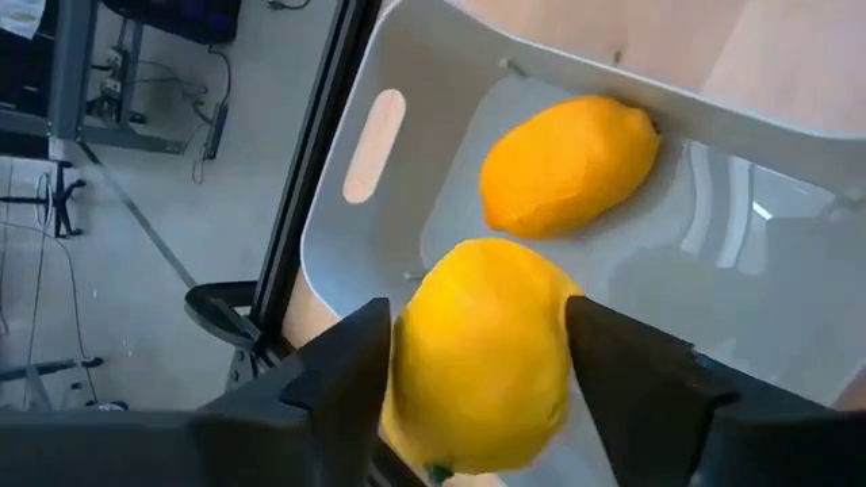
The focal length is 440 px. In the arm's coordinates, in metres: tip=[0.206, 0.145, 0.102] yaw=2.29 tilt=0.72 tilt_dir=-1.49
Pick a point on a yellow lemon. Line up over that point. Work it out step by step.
Yellow lemon: pixel (482, 355)
Spot straight below the gripper: (477, 324)
Gap right in the picture: about 0.009 m
Gap up in the picture: about -0.004 m
Picture right, in the arm's axes = (cos(yaw), sin(yaw)) = (cos(2.29), sin(2.29)) = (-0.659, 0.752)
Picture up, in the arm's axes = (-sin(yaw), cos(yaw)) = (-0.752, -0.659)
Move = gap right * picture right + gap up * picture up = 0.009 * (-0.659, 0.752) + (-0.004) * (-0.752, -0.659) = (-0.003, 0.009) m
Goal = tip + move = (0.206, 0.145) + (-0.003, 0.009) = (0.203, 0.154) m
Distance to move = sqrt((-0.003)^2 + 0.009^2) = 0.009 m
Lined up before moving (within 0.02 m)? 0.009 < 0.02, so yes
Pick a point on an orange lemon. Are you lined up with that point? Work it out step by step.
Orange lemon: pixel (568, 161)
Spot straight below the gripper: (477, 324)
Gap right in the picture: about 0.000 m
Gap up in the picture: about 0.056 m
Picture right, in the arm's axes = (cos(yaw), sin(yaw)) = (cos(2.29), sin(2.29)) = (-0.659, 0.752)
Picture up, in the arm's axes = (-sin(yaw), cos(yaw)) = (-0.752, -0.659)
Move = gap right * picture right + gap up * picture up = 0.000 * (-0.659, 0.752) + 0.056 * (-0.752, -0.659) = (-0.042, -0.037) m
Goal = tip + move = (0.206, 0.145) + (-0.042, -0.037) = (0.164, 0.108) m
Distance to move = sqrt((-0.042)^2 + (-0.037)^2) = 0.056 m
Lined up (within 0.02 m)? 0.056 >= 0.02, so no
